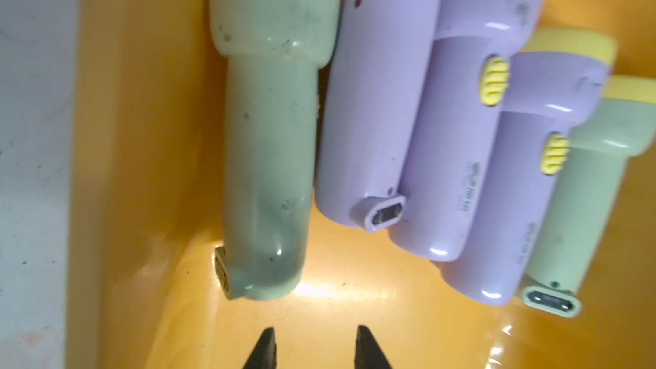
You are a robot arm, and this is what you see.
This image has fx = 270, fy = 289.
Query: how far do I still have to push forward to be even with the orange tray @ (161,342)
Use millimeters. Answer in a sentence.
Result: Along the tool axis, the orange tray @ (161,342) sits beyond the tool tip by 13 millimetres.
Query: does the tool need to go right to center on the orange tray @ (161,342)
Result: no
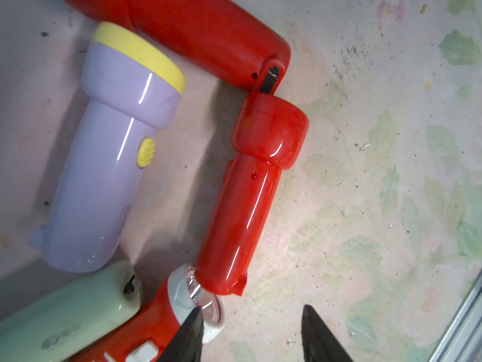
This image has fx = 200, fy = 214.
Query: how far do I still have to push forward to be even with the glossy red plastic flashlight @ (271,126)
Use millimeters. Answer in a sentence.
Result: Along the tool axis, the glossy red plastic flashlight @ (271,126) sits beyond the tool tip by 56 millimetres.
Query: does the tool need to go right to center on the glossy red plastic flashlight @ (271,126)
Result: yes
